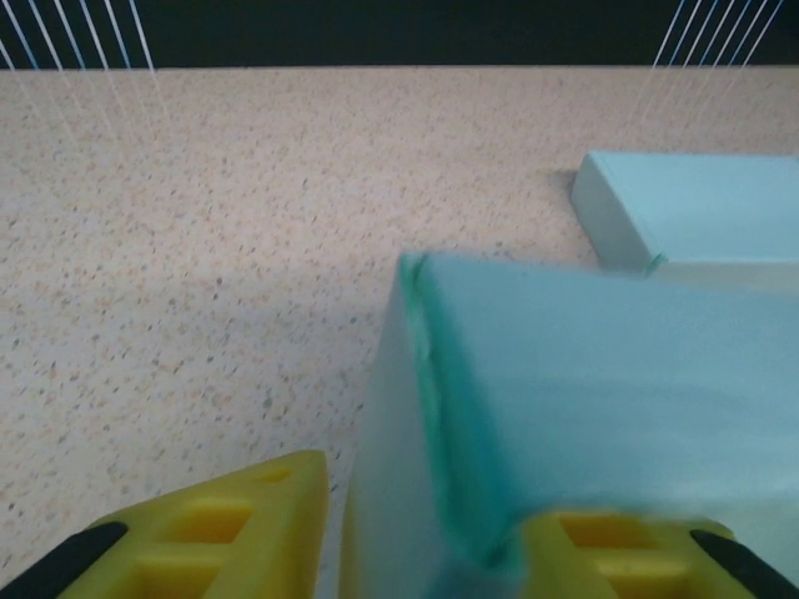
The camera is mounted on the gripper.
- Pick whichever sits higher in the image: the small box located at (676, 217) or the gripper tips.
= the small box located at (676, 217)
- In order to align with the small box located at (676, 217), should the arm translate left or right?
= right
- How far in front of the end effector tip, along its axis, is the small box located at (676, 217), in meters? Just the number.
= 0.199
